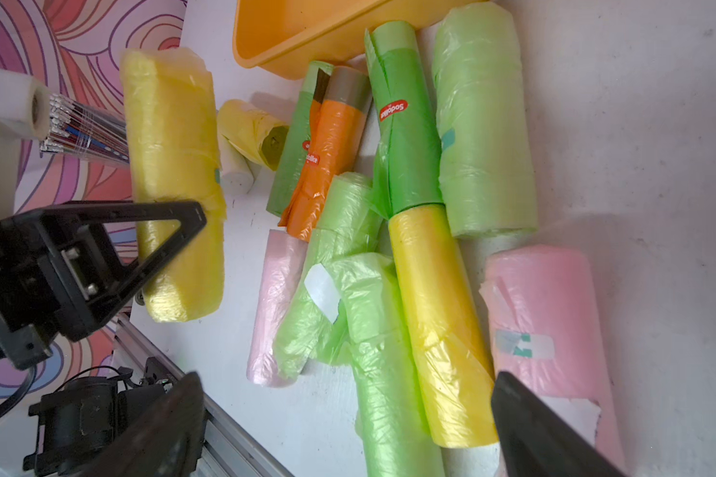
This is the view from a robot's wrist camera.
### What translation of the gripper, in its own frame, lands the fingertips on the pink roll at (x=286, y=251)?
left: 57mm, down: 81mm and forward: 188mm

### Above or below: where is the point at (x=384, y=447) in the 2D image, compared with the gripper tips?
below

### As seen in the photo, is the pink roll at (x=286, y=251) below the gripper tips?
no

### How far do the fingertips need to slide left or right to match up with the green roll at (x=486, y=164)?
right: 80mm

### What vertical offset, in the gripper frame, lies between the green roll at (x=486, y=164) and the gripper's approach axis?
up: 23mm

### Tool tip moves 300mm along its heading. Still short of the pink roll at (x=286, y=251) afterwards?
no

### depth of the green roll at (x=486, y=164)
roughly 190mm

